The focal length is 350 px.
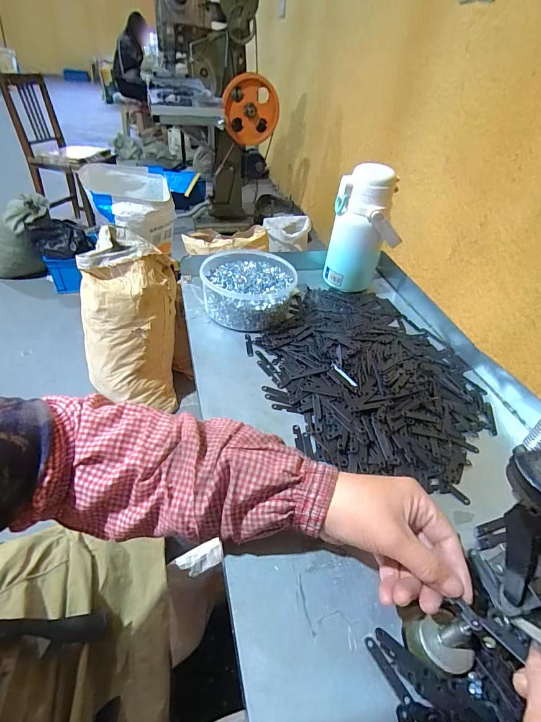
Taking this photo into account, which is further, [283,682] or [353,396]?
[353,396]

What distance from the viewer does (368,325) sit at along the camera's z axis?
23.06 inches

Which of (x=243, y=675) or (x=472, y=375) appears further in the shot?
(x=472, y=375)

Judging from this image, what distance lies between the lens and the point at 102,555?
0.504m

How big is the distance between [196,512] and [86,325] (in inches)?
43.67

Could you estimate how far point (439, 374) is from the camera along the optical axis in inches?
19.53

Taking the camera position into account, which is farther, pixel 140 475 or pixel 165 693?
pixel 165 693

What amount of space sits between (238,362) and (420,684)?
371mm

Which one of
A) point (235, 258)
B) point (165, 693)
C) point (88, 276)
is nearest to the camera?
point (165, 693)

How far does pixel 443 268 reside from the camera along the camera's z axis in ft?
5.129

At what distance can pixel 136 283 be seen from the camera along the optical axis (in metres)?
1.159

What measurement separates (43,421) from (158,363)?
108.1 cm

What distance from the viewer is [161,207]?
1439mm

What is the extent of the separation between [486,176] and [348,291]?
1.130m

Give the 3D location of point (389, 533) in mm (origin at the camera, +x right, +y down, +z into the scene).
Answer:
(85, 124, 253)

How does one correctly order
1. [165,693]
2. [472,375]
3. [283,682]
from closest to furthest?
[283,682]
[165,693]
[472,375]

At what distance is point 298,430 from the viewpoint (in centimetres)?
41.4

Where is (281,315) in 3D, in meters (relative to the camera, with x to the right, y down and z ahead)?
(0.017, -0.071, 0.557)

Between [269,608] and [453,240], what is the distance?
1620mm

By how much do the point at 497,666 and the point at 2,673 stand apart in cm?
42.1

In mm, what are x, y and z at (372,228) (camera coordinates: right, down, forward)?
(166, -215, 587)

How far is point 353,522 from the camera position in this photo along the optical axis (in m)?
0.260

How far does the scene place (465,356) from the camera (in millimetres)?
539
